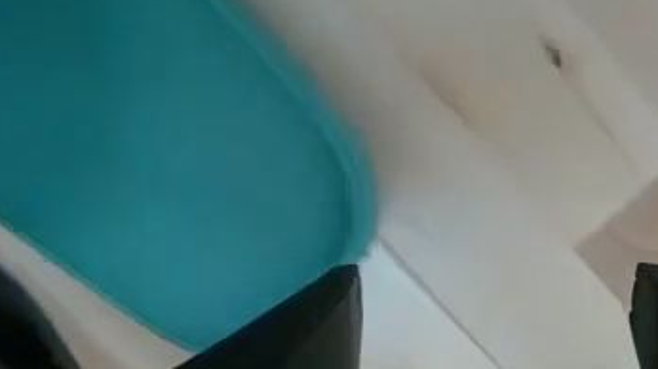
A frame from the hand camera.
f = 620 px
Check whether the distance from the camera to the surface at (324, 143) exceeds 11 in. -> no
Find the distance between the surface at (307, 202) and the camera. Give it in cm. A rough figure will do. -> 19
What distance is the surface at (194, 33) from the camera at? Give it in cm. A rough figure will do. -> 19
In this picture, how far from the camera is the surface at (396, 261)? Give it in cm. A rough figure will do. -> 19
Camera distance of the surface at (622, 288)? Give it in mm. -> 182
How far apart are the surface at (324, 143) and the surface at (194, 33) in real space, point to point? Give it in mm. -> 48
